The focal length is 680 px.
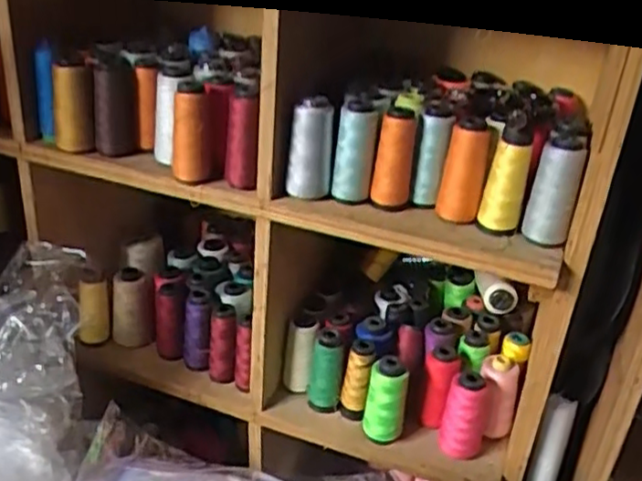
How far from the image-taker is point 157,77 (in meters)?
0.761

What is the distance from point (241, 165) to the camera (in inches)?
28.80

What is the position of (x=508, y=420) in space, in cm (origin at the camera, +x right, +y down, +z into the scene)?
(23.9, 22.9, 86.2)

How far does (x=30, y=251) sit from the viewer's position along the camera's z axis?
0.919 meters

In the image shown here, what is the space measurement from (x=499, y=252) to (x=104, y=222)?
59.3cm

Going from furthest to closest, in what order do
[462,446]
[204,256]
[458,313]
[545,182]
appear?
1. [204,256]
2. [458,313]
3. [462,446]
4. [545,182]

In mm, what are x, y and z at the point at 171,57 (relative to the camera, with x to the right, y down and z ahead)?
(-187, -229, 844)

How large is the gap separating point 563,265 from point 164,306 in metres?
0.537

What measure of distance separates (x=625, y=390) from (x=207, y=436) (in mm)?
571

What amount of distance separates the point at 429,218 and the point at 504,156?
11.1cm

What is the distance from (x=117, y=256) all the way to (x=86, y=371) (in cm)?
19.1

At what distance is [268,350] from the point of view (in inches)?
34.64

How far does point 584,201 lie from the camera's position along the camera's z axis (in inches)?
26.37

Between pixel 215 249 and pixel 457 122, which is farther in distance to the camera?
pixel 215 249

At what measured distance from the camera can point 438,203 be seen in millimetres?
741

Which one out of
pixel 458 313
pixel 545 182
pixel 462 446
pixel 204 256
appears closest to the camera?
pixel 545 182

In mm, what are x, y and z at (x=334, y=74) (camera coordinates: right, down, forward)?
(15, -185, 755)

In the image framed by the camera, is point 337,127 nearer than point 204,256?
Yes

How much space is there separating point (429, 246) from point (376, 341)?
21.5 cm

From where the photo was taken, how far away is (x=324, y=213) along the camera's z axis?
29.99 inches

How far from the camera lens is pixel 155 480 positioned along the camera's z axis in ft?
2.006

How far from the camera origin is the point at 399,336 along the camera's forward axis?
0.918m
